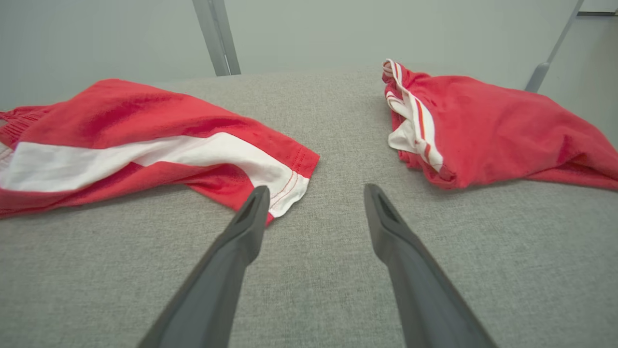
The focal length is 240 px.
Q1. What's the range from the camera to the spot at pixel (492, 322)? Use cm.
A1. It's about 12.9 centimetres away.

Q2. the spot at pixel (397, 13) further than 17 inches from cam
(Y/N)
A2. Y

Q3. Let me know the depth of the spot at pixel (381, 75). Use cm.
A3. That's 34.2 centimetres.

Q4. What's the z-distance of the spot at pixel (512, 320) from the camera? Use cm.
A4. 12.9 centimetres, roughly.

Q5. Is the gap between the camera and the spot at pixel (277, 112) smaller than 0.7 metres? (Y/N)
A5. Y

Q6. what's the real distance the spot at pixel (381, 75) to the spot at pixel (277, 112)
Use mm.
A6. Best guess: 171 millimetres.

